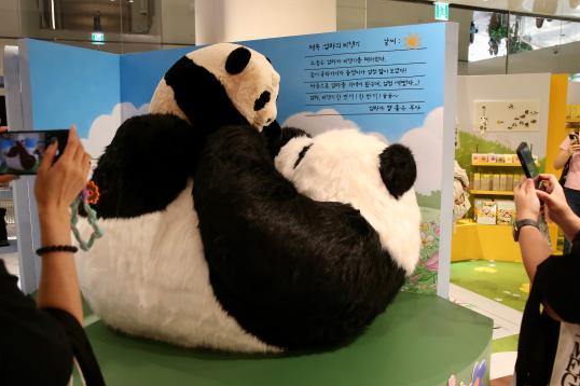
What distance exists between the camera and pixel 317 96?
1961 millimetres

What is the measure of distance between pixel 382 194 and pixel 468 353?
0.53 meters

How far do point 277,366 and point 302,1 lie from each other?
172 centimetres

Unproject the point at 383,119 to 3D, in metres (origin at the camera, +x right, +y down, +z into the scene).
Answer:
(0.35, -0.28, 1.85)

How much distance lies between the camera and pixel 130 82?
95.0 inches

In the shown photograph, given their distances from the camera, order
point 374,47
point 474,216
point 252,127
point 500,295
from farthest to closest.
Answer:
point 474,216
point 500,295
point 374,47
point 252,127

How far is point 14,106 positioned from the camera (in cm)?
180

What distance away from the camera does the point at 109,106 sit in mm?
2385

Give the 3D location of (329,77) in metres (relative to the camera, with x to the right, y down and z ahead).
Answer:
(0.15, -0.46, 1.93)

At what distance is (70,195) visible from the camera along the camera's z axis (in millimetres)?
795

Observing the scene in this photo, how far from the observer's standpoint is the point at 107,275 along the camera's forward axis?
138 cm

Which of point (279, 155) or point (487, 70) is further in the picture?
point (487, 70)

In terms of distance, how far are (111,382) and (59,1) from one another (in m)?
5.06

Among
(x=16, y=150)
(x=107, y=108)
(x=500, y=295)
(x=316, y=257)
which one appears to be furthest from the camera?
(x=500, y=295)

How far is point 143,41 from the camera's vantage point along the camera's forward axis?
5565 mm

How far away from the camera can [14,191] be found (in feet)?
6.01

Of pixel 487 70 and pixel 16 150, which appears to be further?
pixel 487 70

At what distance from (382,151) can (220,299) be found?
70 centimetres

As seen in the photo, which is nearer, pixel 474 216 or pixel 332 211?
pixel 332 211

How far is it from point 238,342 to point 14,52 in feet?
4.51

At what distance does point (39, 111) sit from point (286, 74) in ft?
3.20

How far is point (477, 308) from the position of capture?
3298 mm

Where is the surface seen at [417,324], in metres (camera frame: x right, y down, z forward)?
(0.43, 0.44, 1.66)
